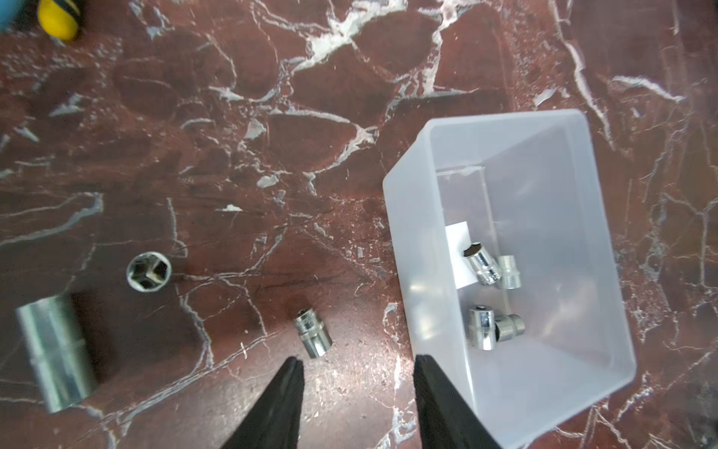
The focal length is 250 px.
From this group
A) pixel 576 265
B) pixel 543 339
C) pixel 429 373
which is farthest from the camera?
pixel 543 339

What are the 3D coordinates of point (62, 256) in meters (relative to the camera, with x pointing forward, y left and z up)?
(0.129, 0.152, -0.016)

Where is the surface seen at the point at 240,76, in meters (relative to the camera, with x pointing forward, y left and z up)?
(0.161, 0.075, 0.088)

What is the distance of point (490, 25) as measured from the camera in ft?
0.737

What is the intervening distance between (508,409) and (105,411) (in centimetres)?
20.9

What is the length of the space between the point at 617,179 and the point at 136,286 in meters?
0.405

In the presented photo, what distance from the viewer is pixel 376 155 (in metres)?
0.183

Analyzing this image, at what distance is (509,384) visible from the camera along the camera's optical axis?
0.492ft

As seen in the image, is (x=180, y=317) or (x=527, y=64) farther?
(x=527, y=64)

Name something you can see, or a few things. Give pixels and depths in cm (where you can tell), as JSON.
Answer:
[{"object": "upright socket", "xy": [149, 271], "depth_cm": 12.0}, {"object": "large socket", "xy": [54, 352]}, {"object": "small socket", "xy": [313, 336], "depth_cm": 16.0}]

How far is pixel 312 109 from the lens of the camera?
6.78 inches

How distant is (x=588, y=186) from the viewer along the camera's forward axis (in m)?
0.146

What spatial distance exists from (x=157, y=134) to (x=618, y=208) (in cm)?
40.1

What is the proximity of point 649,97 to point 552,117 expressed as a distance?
0.280 metres

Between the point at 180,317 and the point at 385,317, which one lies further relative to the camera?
the point at 385,317

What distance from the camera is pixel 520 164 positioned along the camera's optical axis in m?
0.180

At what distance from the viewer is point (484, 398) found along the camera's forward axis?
5.59 inches

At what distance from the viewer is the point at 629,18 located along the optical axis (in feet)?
0.938
